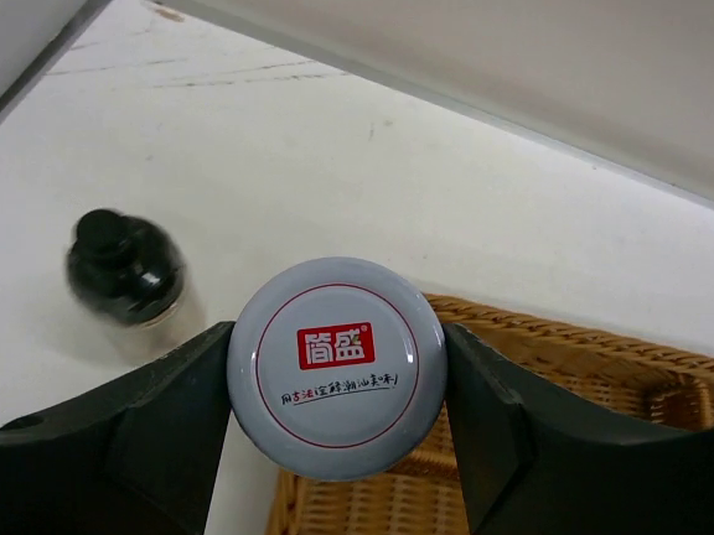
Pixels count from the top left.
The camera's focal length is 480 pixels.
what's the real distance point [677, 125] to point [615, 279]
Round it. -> approx 16 centimeters
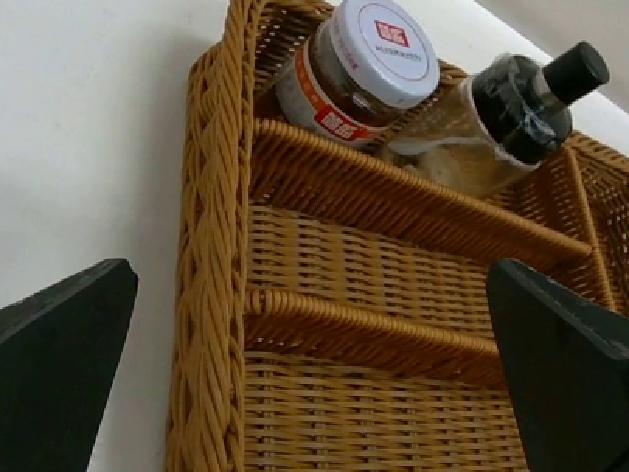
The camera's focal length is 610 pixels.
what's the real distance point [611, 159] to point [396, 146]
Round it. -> approx 21 centimeters
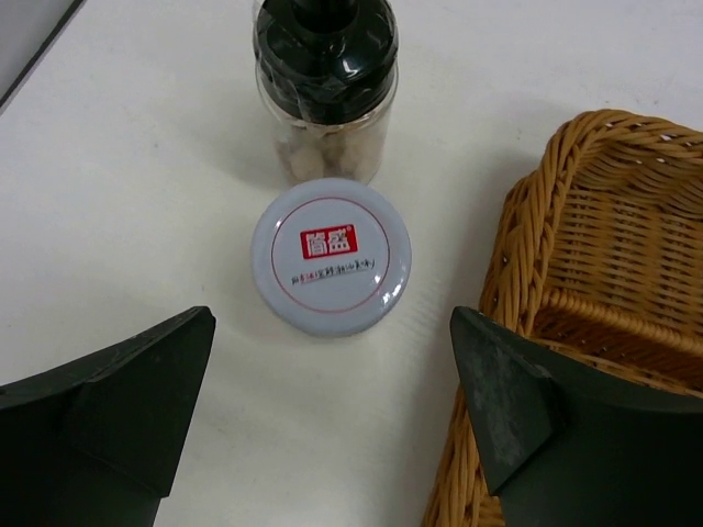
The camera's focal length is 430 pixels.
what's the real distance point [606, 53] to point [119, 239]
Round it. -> approx 34 centimeters
